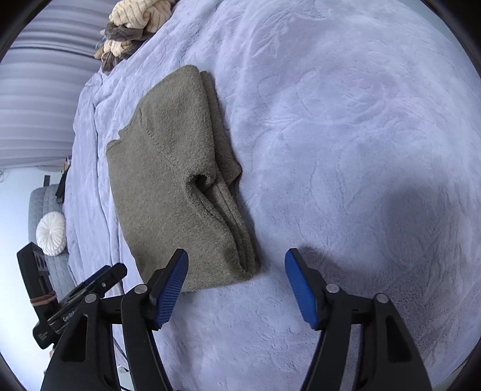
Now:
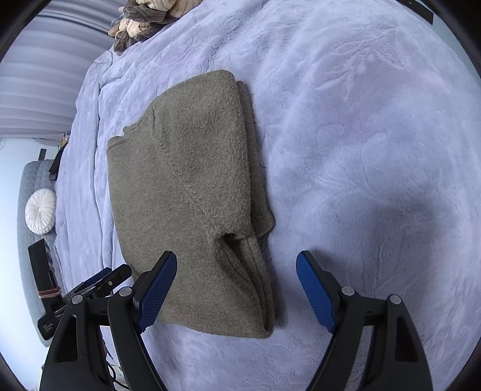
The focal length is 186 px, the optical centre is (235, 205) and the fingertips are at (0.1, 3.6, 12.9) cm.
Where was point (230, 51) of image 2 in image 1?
[195, 50]
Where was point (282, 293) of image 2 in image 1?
[260, 236]
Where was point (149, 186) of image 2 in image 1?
[141, 167]
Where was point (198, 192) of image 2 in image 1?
[176, 157]
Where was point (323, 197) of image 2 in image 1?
[274, 135]
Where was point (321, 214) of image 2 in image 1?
[275, 149]
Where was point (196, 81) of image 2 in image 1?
[169, 78]
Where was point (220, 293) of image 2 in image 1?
[201, 242]
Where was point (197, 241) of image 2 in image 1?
[179, 198]
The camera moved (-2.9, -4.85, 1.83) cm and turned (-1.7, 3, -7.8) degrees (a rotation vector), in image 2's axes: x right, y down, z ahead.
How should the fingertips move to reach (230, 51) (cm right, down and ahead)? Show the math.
Match in image 1: (195, 50)
Lens distortion: too large to triangulate
Depth: about 15.3 cm
Right of the camera: about -0.5 cm
Down from the camera: about -17.0 cm
Offset = (right, down, depth) - fingertips = (-0.5, -17.0, 15.3) - (0.1, 3.6, 12.9) = (-0.6, -20.6, 2.4) cm
If I closed now, would that point be between the fingertips? no
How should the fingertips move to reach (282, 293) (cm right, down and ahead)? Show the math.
Match in image 1: (260, 236)
Lens distortion: too large to triangulate
Depth: about 13.1 cm
Right of the camera: about 3.7 cm
Down from the camera: about 6.9 cm
Offset = (right, down, depth) - fingertips = (3.7, 6.9, 13.1) - (0.1, 3.6, 12.9) = (3.6, 3.3, 0.2) cm
If I closed now, would that point be between the fingertips? no
